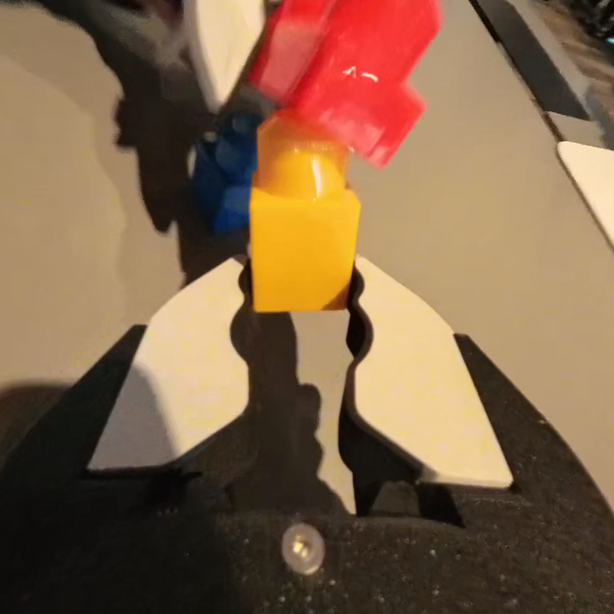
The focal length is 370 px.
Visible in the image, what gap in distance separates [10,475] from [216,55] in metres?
0.109

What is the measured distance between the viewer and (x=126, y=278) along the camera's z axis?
17.4 centimetres

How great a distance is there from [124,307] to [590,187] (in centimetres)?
45.3

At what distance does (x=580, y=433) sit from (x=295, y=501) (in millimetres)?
196

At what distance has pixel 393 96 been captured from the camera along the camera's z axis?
89 mm

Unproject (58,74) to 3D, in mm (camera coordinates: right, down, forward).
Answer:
(-143, -134, 203)

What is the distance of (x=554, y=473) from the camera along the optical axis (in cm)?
6.4

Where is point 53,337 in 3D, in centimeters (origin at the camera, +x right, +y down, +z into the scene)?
(-10.4, 1.2, 15.3)

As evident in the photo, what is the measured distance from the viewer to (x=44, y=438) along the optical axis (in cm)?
6.6

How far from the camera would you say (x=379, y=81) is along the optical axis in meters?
0.086

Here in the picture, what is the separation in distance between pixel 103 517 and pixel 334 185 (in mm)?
90

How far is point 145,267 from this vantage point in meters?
0.179

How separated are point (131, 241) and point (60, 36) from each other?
150 millimetres

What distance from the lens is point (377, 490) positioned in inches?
6.93

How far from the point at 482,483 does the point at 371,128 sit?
8.0 cm

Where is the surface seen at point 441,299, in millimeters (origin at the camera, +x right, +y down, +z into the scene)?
(88, -7, 247)

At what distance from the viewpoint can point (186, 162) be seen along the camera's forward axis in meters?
0.213

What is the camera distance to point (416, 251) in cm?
25.6
